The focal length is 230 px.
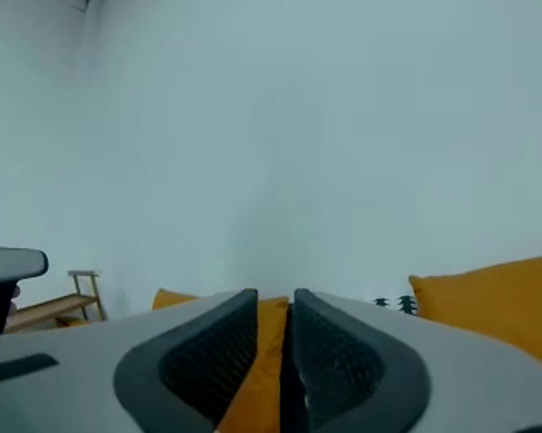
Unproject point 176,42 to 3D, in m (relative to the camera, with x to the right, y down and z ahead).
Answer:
(-0.390, -0.681, 0.729)

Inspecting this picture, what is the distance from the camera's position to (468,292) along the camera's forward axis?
40.5 centimetres

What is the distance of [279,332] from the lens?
0.590m

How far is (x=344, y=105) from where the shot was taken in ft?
1.706

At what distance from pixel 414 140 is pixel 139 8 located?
4.550 ft

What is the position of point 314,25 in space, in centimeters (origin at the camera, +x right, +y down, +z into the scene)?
(12.1, -53.4, 51.0)

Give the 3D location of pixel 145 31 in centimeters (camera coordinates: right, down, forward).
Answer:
(-60.3, -83.7, 79.6)

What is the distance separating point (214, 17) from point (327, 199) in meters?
0.765

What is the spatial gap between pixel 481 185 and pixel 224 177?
2.291 ft

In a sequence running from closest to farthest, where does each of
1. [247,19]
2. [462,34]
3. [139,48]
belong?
1. [462,34]
2. [247,19]
3. [139,48]

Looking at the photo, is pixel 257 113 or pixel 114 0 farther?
pixel 114 0

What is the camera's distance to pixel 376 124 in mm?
494

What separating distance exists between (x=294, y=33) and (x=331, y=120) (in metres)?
0.299

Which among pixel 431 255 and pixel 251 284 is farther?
pixel 251 284

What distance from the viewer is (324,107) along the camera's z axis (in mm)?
543

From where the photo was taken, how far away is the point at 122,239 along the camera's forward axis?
97.0cm

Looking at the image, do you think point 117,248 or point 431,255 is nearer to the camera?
point 431,255

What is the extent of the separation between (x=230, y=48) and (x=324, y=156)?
0.491m

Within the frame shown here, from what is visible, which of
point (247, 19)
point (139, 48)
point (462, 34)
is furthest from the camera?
point (139, 48)

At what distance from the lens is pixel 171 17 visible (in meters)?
0.727

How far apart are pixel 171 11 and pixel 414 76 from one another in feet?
3.293

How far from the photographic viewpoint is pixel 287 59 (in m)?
0.563

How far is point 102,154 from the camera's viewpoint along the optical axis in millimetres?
979
